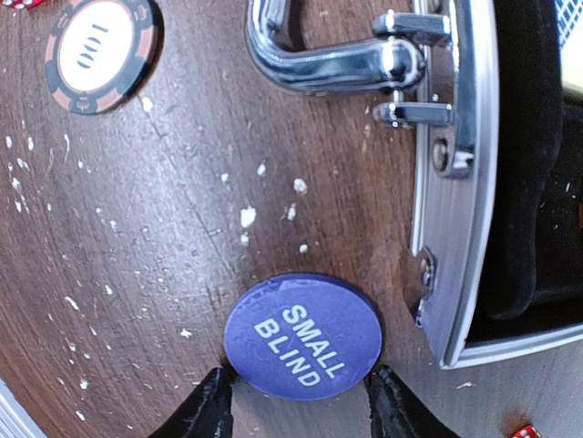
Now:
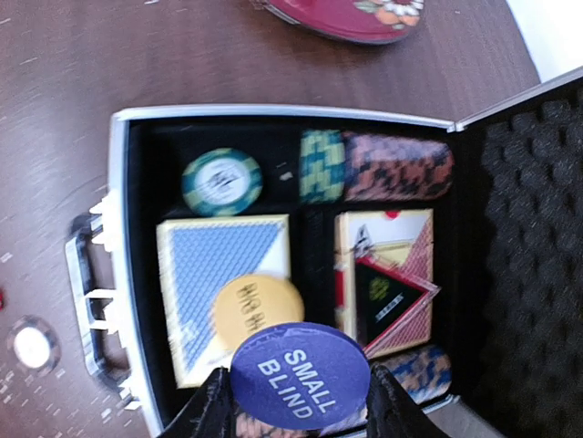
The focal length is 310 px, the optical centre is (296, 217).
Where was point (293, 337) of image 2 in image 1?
moved
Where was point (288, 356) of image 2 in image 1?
moved
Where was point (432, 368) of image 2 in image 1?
out of view
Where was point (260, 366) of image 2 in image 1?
moved
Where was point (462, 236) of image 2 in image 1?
out of view
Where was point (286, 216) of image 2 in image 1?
out of view
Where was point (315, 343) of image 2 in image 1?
moved
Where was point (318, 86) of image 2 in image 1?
out of view
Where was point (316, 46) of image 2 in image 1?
out of view
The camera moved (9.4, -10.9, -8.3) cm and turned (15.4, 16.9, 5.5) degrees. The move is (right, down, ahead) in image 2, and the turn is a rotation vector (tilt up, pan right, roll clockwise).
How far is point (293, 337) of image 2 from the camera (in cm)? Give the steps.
In image 1: it moved, so can't triangulate
Depth by eye ≈ 8.4 cm
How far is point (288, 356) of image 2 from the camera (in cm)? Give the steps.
In image 1: it moved, so can't triangulate
Depth by eye ≈ 8.5 cm
